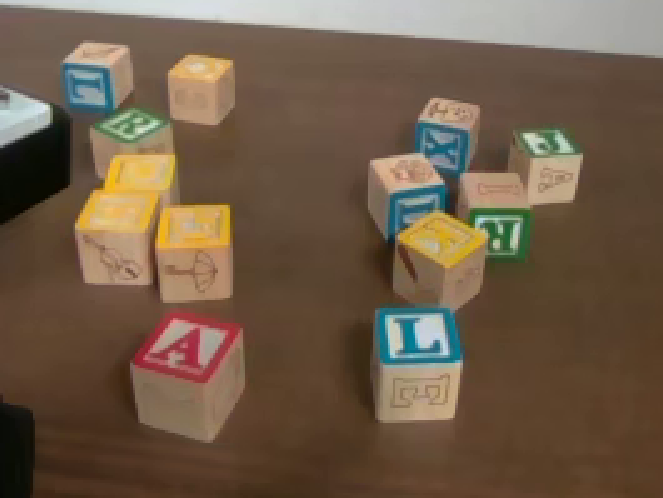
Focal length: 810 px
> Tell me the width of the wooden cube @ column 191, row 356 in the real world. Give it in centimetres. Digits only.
4.3
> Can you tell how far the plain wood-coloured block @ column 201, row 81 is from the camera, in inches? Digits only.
18.9
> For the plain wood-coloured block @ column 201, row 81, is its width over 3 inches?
Nope.
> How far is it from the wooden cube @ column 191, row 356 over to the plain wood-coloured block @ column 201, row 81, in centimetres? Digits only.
22.7
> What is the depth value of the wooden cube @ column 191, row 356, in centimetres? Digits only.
28.5
